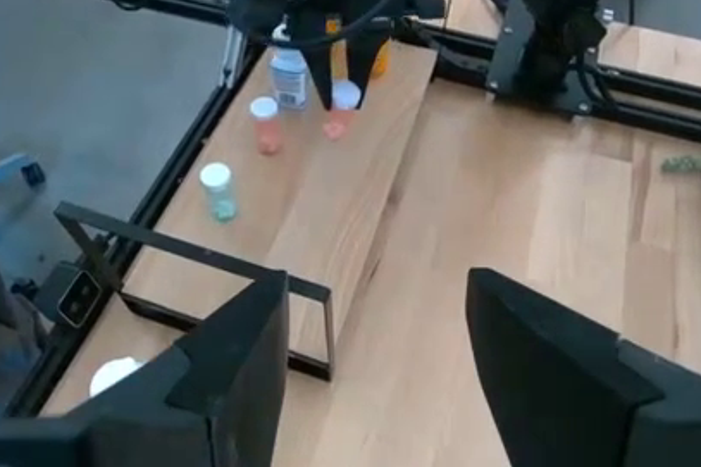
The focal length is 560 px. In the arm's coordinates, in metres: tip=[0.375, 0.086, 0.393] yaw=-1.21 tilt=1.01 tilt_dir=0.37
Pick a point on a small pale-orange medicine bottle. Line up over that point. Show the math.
Small pale-orange medicine bottle: at (345, 90)
Going straight down, the gripper lands: below the image
Error right in the image ≈ -0.008 m
Error up in the image ≈ 0.326 m
Image right, in the arm's axes = (cos(yaw), sin(yaw)) = (cos(-1.21), sin(-1.21)) = (0.353, -0.936)
Image up, in the arm's axes = (-sin(yaw), cos(yaw)) = (0.936, 0.353)
Move = error right × image right + error up × image up = -0.008 × (0.353, -0.936) + 0.326 × (0.936, 0.353) = (0.302, 0.123) m
New position = tip + move = (0.375, 0.086) + (0.302, 0.123) = (0.677, 0.209) m
Length of the move = √(0.302² + 0.123²) = 0.326 m
Lined up to begin with (within 0.02 m)? 0.326 ≥ 0.02, so no
